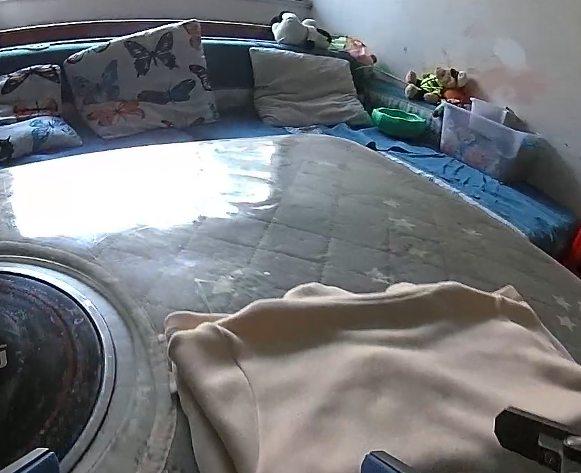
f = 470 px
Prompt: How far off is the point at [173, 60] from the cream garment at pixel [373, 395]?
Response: ~199 cm

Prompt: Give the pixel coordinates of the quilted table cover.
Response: [272, 224]

